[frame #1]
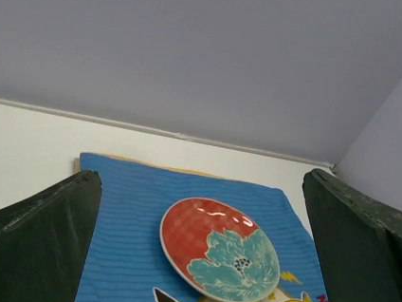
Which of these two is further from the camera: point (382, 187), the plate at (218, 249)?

Point (382, 187).

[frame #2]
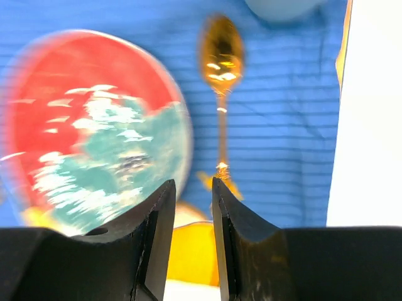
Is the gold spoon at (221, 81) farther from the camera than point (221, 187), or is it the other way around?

The gold spoon at (221, 81).

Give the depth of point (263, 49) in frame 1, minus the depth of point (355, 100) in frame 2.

60.5cm.

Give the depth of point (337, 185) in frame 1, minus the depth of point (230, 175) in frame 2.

-14.2cm.

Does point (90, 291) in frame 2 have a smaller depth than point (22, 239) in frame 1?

Yep.

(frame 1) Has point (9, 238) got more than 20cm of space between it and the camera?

Nope.

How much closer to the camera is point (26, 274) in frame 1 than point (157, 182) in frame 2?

16.7cm.

